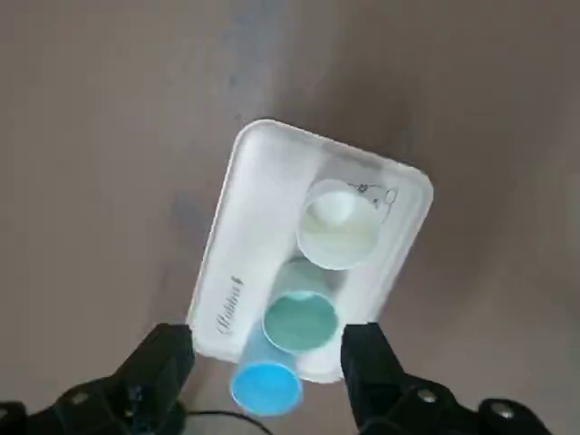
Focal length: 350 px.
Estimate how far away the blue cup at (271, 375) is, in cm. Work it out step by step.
True size ~ 7.4 cm
Opposite edges: (239, 362), (302, 388)
Size in pixels = sqrt((302 - 239)**2 + (388 - 362)**2) = 68 px
Distance = focal length * true size / size in pixels = 350 * 7.4 / 68 = 38.1 cm
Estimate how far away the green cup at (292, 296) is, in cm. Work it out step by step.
True size ~ 10.0 cm
Opposite edges: (283, 264), (308, 350)
Size in pixels = sqrt((308 - 283)**2 + (350 - 264)**2) = 90 px
Distance = focal length * true size / size in pixels = 350 * 10.0 / 90 = 38.9 cm
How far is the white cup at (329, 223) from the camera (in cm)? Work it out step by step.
True size ~ 8.5 cm
Opposite edges: (301, 216), (378, 236)
Size in pixels = sqrt((378 - 301)**2 + (236 - 216)**2) = 80 px
Distance = focal length * true size / size in pixels = 350 * 8.5 / 80 = 37.2 cm
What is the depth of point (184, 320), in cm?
44.5
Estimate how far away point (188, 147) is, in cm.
36.8
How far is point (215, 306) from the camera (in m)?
0.437
